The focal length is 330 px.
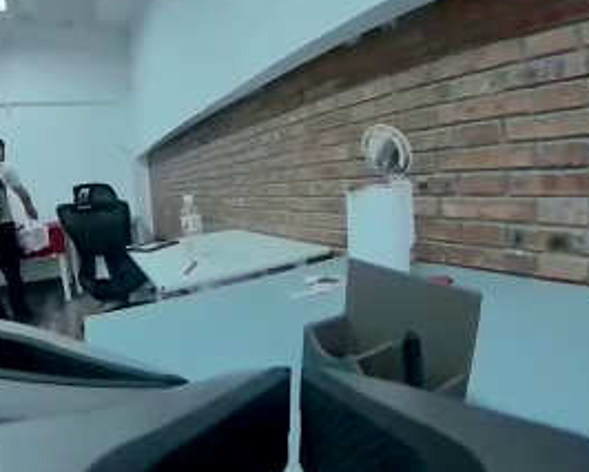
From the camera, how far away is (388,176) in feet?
2.520

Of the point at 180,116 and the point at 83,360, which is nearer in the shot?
the point at 83,360

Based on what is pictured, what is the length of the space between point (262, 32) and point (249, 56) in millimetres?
127

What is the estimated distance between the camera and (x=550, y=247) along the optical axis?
1.925 ft

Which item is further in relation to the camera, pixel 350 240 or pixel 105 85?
pixel 105 85

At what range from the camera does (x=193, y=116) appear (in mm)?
1761

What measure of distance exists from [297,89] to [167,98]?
1403 mm

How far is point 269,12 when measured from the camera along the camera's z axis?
1039 mm

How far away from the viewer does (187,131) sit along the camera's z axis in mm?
2319

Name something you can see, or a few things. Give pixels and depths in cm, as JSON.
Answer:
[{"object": "holder", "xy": [397, 326], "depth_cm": 28.4}]

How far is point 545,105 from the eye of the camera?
0.543 meters

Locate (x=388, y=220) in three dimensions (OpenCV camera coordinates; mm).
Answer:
(195, -31, 678)

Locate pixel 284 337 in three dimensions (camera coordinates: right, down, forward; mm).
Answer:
(-15, 161, 517)

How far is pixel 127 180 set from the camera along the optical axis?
11.640 ft

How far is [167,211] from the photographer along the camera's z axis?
3.070m

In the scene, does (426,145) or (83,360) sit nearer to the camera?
(83,360)

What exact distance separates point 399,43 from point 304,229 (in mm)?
733

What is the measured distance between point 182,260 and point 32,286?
3.236 m
